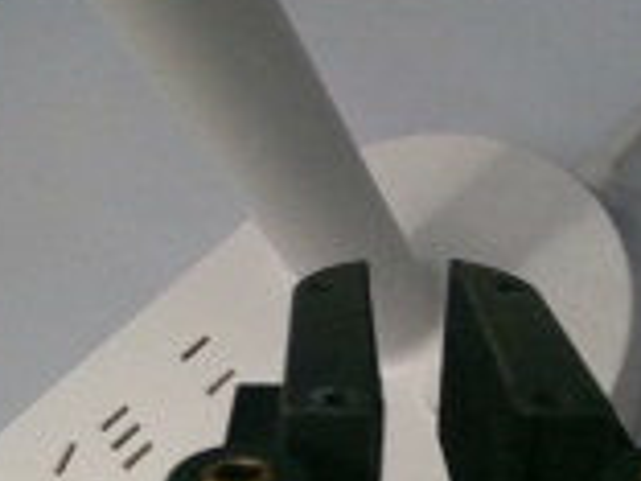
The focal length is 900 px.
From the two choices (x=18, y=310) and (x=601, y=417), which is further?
(x=18, y=310)

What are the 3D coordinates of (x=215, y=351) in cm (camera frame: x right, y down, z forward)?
(-2.4, 2.5, 20.4)

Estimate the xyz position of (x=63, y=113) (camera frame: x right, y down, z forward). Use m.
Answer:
(-0.096, -0.048, 0.335)

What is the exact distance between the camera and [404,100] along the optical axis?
0.888 feet

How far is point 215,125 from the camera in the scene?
13.0 cm

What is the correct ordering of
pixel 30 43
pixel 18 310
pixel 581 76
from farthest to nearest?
pixel 30 43, pixel 18 310, pixel 581 76

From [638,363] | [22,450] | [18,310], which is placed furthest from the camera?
[18,310]

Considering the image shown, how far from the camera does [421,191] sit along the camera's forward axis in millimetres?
208

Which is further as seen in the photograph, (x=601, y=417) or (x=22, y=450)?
(x=22, y=450)

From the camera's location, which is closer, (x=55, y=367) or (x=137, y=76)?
(x=55, y=367)

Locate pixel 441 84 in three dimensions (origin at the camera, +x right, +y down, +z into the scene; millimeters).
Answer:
(36, -47, 269)

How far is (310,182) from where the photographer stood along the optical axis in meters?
0.144

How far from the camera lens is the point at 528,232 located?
0.626 ft

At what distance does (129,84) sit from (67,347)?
10.9 centimetres

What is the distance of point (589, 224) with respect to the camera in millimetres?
187

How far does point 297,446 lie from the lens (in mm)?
74

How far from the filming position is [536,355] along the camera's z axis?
0.082 meters

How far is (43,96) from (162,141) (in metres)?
0.072

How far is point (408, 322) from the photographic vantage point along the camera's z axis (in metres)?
0.180

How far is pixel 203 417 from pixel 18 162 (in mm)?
171

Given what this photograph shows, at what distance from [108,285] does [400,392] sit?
124 mm

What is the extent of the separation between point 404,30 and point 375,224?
14.5 cm

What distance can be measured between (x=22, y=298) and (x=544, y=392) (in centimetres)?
23.9
